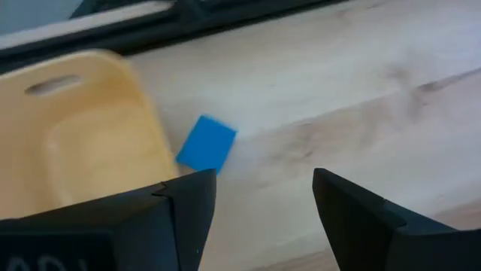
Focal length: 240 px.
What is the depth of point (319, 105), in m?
0.207
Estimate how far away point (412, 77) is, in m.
0.214
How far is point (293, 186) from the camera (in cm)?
19.5
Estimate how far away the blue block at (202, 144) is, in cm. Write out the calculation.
Real size ≈ 3.4 cm
Opposite edges: (188, 136), (227, 157)
Size in pixels = √((227 − 188)² + (157 − 136)²) = 44 px
Depth = focal length × real size / size in pixels = 240 × 3.4 / 44 = 18.5 cm
